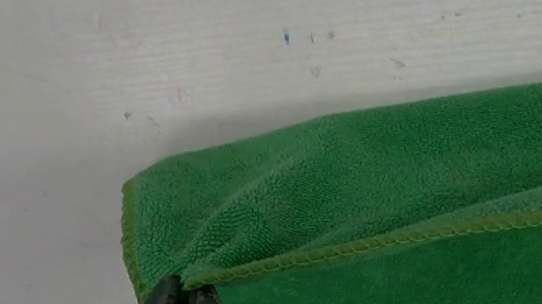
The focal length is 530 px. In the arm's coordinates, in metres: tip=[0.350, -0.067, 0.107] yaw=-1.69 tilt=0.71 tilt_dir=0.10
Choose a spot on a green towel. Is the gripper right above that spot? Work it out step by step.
Green towel: at (440, 247)
Going straight down, the gripper lands at: (206, 255)
Error right in the image ≈ 0.088 m
Error up in the image ≈ -0.008 m
Image right, in the arm's axes = (cos(yaw), sin(yaw)) = (cos(-1.69), sin(-1.69)) = (-0.119, -0.993)
Image up, in the arm's axes = (-sin(yaw), cos(yaw)) = (0.993, -0.119)
Move = error right * image right + error up * image up = 0.088 * (-0.119, -0.993) + (-0.008) * (0.993, -0.119) = (-0.018, -0.086) m
Target = tip + move = (0.350, -0.067) + (-0.018, -0.086) = (0.332, -0.153) m
Distance to move = sqrt((-0.018)^2 + (-0.086)^2) = 0.088 m
Lined up (within 0.02 m)? 0.088 >= 0.02, so no
